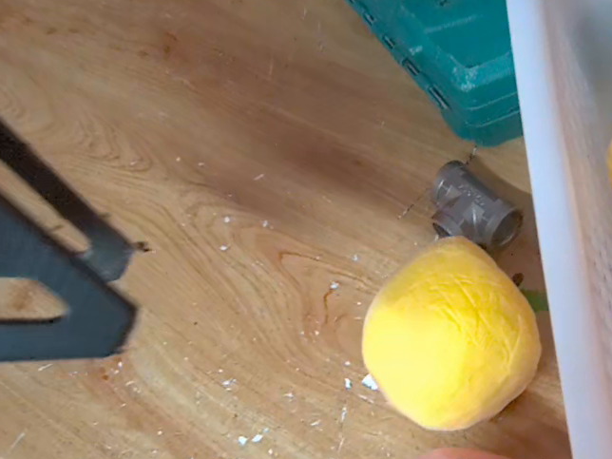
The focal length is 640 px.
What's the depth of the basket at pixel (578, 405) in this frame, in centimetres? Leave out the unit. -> 17.9
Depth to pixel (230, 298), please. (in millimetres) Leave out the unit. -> 397
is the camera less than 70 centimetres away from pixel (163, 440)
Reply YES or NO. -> YES
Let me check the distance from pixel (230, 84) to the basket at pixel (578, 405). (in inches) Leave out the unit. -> 14.1
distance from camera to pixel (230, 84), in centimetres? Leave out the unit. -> 48.4
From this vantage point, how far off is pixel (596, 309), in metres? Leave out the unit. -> 0.197
